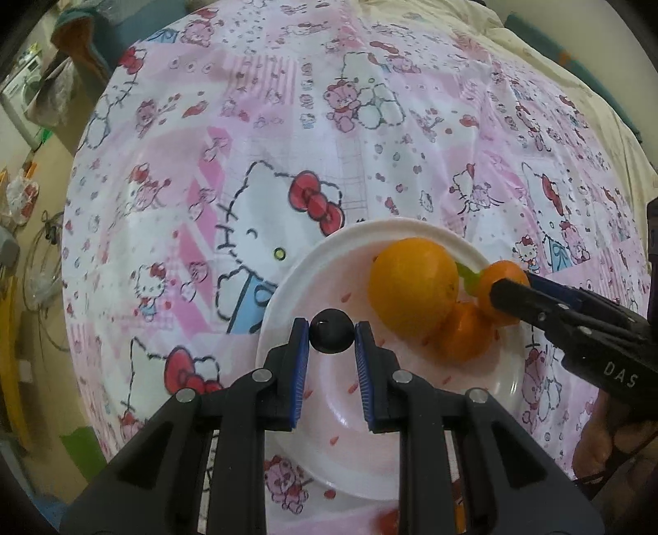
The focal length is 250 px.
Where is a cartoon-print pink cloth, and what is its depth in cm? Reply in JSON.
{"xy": [288, 124], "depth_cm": 21.2}
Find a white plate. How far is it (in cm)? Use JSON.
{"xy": [288, 284], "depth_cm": 15.1}
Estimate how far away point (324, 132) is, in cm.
21.4
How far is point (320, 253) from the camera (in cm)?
16.2
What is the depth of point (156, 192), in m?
0.157
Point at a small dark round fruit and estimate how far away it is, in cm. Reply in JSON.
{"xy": [331, 336], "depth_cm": 11.7}
